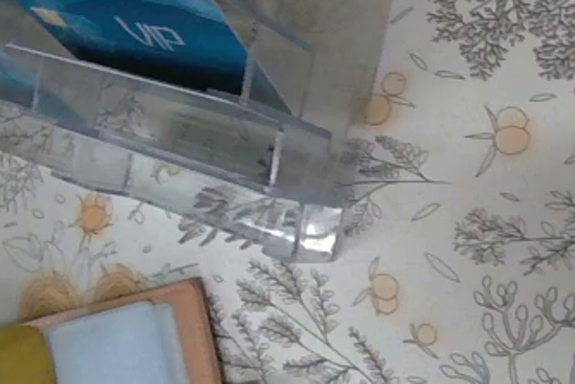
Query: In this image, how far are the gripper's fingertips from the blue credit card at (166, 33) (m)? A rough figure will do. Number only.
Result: 0.11
